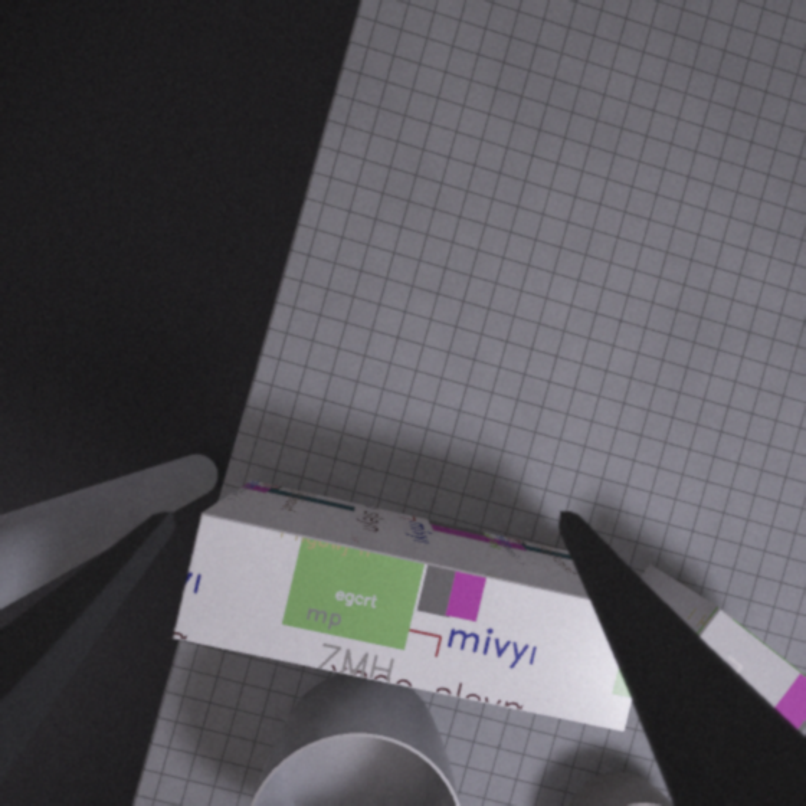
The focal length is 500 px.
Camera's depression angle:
87 deg
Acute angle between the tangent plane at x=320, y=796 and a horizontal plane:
0 deg
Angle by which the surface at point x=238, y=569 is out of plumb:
90 deg
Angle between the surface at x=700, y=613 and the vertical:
0 deg
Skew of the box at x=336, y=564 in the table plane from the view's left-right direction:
13 deg
